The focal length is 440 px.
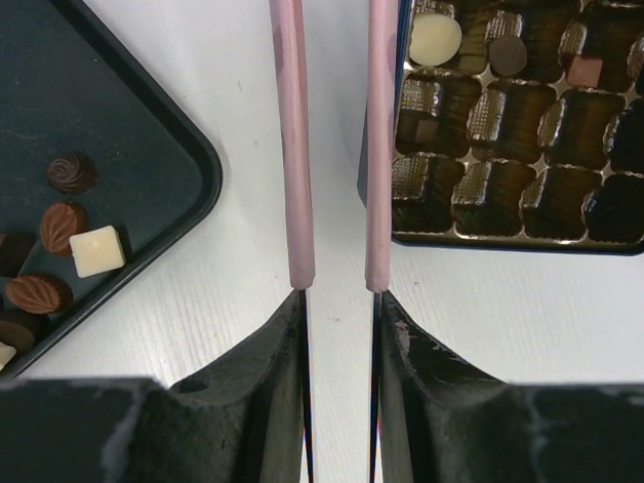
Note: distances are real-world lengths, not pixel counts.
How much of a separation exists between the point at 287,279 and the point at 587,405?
28.7cm

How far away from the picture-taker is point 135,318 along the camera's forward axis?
0.301m

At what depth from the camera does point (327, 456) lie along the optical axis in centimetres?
30.8

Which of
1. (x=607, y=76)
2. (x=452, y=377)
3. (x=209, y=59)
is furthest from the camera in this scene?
(x=209, y=59)

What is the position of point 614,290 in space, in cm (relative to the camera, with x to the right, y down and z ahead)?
(23.9, 4.0, 34.6)

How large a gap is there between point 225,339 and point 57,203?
137 millimetres

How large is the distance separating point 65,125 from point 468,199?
0.270m

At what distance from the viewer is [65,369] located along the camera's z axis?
29.3 centimetres

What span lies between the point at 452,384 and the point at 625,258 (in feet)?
1.181

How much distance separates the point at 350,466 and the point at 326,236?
16.3 centimetres

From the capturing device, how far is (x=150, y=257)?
282 mm

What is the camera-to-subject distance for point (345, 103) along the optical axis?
33.2 cm

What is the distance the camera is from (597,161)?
0.244 meters

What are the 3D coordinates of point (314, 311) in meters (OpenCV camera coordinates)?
(-0.005, 0.049, 0.316)

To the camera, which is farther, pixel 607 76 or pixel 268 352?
pixel 607 76

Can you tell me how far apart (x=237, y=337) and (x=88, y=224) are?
12.4 cm

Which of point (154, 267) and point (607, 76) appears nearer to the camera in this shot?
point (607, 76)

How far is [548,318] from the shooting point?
0.337 meters

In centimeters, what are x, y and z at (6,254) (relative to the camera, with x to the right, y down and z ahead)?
(-19.0, 0.8, 27.7)

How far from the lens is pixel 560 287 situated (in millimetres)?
340

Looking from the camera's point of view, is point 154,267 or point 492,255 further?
point 492,255

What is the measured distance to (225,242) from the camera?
0.313 m

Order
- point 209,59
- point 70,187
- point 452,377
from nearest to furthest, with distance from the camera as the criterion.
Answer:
point 452,377 → point 70,187 → point 209,59
